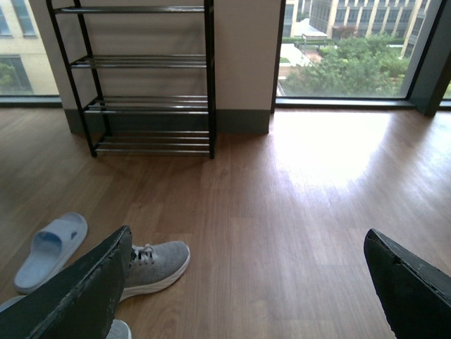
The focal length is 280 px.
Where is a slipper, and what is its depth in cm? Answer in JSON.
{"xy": [55, 243], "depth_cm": 69.6}
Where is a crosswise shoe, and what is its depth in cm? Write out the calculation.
Position in the image: (157, 265)
Edges: (152, 245), (156, 291)
Span in the image = sqrt((156 - 152)^2 + (291 - 245)^2) = 46 px
True span ≈ 9.5 cm
Depth = focal length * true span / span in the image = 280 * 9.5 / 46 = 57.8 cm
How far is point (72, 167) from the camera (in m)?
1.051
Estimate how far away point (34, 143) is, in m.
1.217
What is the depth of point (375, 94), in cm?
155.6
